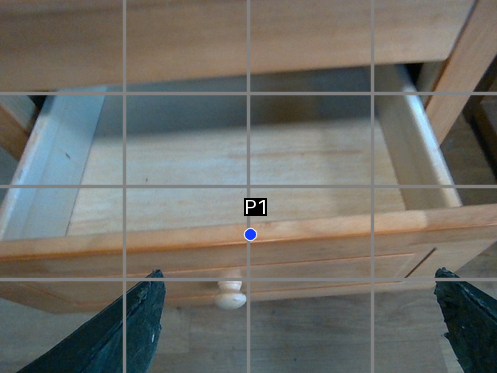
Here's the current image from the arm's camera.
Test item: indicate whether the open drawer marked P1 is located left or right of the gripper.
left
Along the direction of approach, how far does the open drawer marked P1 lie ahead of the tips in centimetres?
approximately 9 cm
